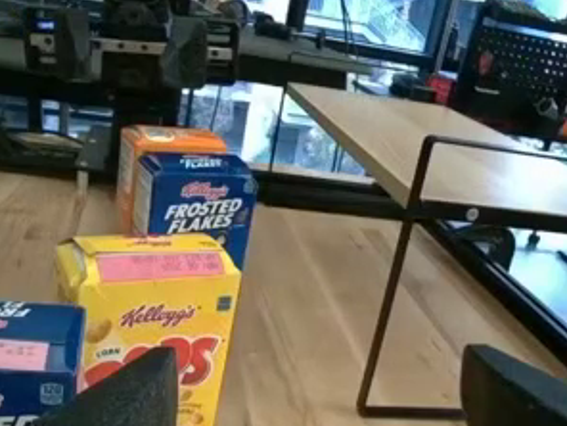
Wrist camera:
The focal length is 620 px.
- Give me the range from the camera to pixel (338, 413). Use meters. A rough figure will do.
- The depth is 0.39 m.
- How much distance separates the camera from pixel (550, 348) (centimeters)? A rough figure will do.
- Close to 53 cm.
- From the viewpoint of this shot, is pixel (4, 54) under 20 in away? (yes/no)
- no
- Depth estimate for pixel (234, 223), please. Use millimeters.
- That's 422 mm.
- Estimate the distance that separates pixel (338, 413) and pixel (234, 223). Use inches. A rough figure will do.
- About 6 in.
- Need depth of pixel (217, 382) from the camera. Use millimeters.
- I'd estimate 288 mm.
